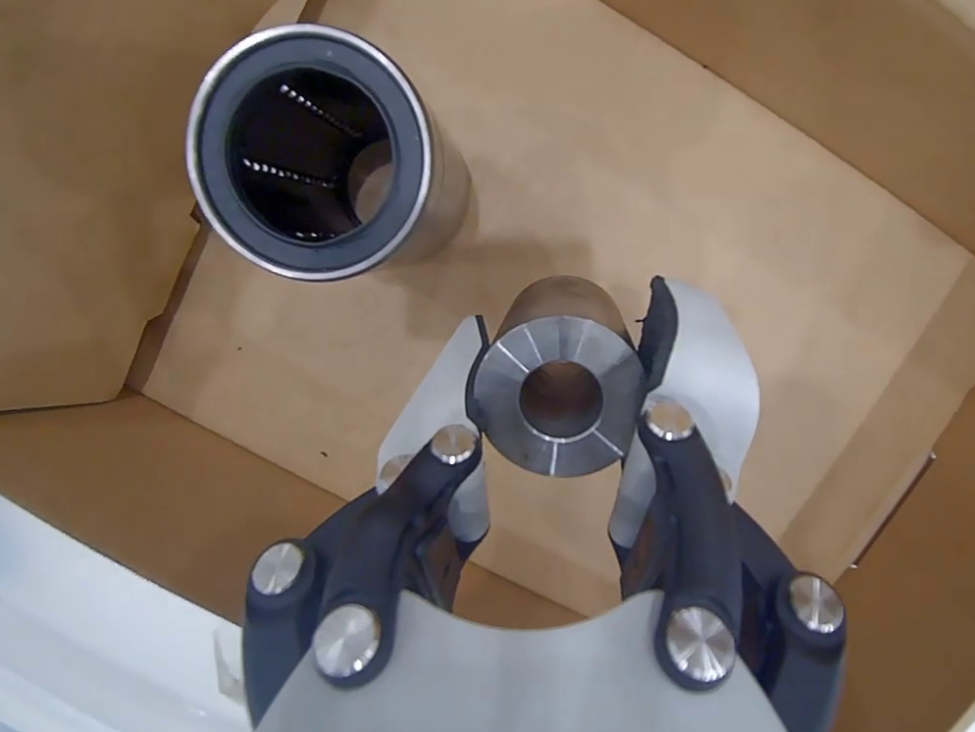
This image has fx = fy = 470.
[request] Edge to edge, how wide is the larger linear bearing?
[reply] 5.1 cm
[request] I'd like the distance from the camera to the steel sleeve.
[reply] 10.8 cm
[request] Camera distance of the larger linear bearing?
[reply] 12.9 cm
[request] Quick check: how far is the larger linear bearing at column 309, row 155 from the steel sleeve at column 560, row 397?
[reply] 9.6 cm
